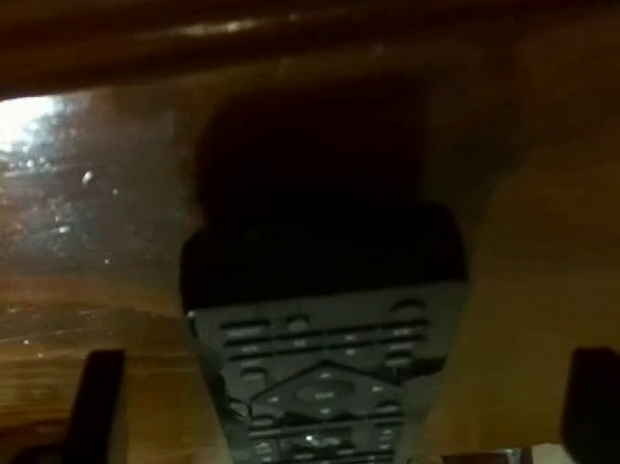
Depth reading at the spot at pixel (339, 301) in inches? Just the number.

6.1

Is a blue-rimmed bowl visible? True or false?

false

black remote control visible? True or false?

true

If I'm looking through this camera, how far away is the spot at pixel (456, 90) in inches? Just the number.

5.8

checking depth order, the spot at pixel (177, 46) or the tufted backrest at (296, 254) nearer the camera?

tufted backrest not found

